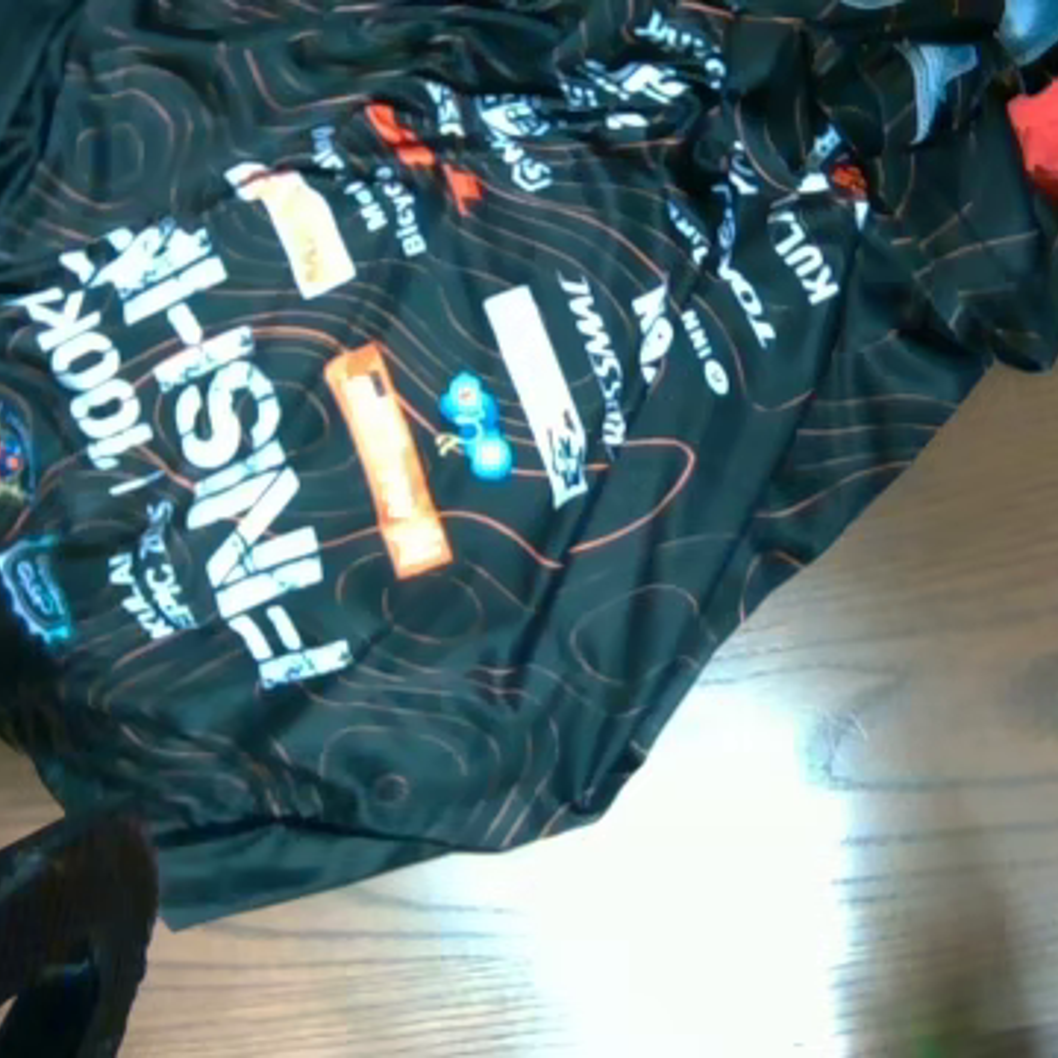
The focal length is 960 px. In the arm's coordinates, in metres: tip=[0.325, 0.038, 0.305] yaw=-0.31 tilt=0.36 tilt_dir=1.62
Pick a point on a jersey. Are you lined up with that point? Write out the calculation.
Jersey: at (389, 336)
Going straight down, the gripper lands at: (720, 542)
Gap right in the picture ≈ -0.144 m
Gap up in the picture ≈ 0.086 m
Picture right, in the arm's axes = (cos(yaw), sin(yaw)) = (cos(-0.31), sin(-0.31)) = (0.952, -0.305)
Picture up, in the arm's axes = (-sin(yaw), cos(yaw)) = (0.305, 0.952)
Move = gap right × picture right + gap up × picture up = -0.144 × (0.952, -0.305) + 0.086 × (0.305, 0.952) = (-0.111, 0.126) m
Target = tip + move = (0.325, 0.038) + (-0.111, 0.126) = (0.214, 0.164) m
Length of the move = √((-0.111)² + 0.126²) = 0.168 m
Lined up (within 0.02 m)? 0.168 ≥ 0.02, so no
